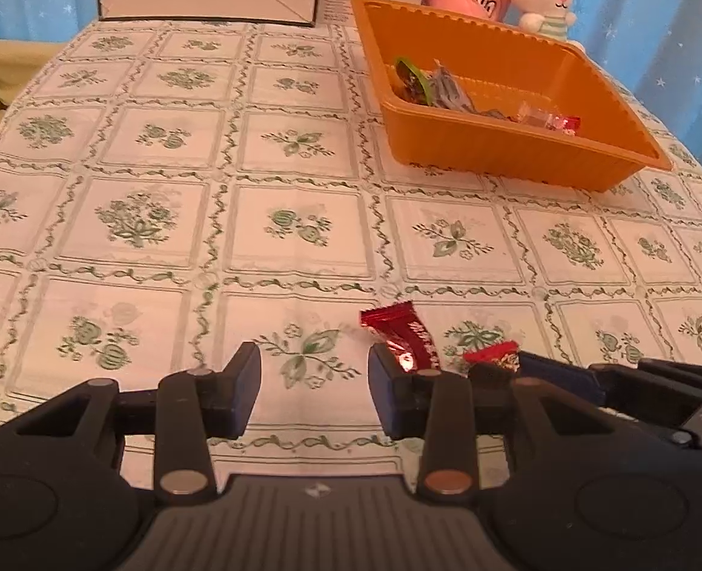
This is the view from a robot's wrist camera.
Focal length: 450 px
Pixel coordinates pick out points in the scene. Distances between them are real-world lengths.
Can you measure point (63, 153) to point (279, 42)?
Roughly 10.7 in in a straight line.
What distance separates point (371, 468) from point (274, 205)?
Straight line: 6.7 in.
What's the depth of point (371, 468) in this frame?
7.4 in, roughly.
